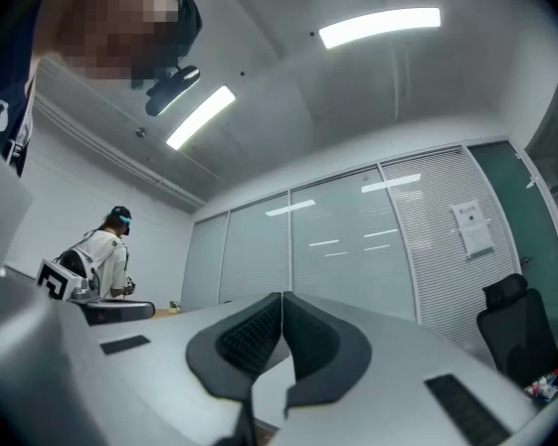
Question: I need the depth offset of the point at x=241, y=237 relative to the point at x=311, y=286, please.
Answer: approximately 0.69 m

Question: Tell me the distance from the viewpoint to the point at x=213, y=265.
Answer: approximately 2.12 m

Question: What's the distance to the point at x=195, y=125 from the camera position?
Answer: approximately 1.49 m

Question: Determine whether the point at x=158, y=173 is positioned at a distance of less than 1 m from the camera. True or false?
Answer: false

Question: Camera-to-point at x=185, y=261 range?
Answer: approximately 2.58 m

Question: How far does the point at x=195, y=125 sit from the point at x=263, y=208?
Answer: approximately 1.37 m

